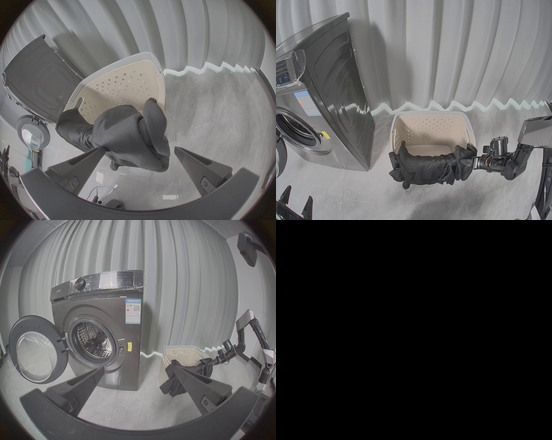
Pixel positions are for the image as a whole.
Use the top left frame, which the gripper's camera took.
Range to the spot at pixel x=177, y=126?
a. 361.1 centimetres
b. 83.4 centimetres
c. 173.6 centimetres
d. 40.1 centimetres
d

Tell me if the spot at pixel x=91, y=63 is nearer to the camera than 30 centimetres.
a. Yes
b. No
b

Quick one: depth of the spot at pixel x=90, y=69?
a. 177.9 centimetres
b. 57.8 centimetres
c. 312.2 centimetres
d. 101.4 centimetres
b

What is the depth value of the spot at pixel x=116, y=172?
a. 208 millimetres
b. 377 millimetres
b

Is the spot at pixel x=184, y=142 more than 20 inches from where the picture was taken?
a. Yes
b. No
b

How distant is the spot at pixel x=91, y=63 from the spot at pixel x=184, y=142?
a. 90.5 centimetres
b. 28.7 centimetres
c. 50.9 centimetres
a

